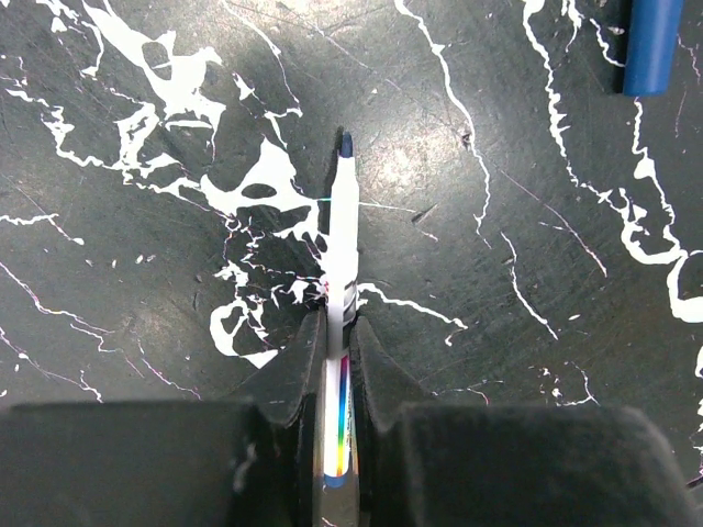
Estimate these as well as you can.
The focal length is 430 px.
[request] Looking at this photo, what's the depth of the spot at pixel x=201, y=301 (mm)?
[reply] roughly 141 millimetres
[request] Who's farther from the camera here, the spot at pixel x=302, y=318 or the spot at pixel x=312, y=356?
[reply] the spot at pixel x=302, y=318
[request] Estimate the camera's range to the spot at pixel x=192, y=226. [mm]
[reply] roughly 131 millimetres
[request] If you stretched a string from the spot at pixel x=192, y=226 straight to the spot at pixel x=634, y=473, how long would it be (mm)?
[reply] roughly 123 millimetres
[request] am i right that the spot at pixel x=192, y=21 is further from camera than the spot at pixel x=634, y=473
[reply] yes
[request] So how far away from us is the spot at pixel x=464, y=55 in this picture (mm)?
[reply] roughly 120 millimetres
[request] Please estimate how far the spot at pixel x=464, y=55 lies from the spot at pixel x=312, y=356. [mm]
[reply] roughly 92 millimetres
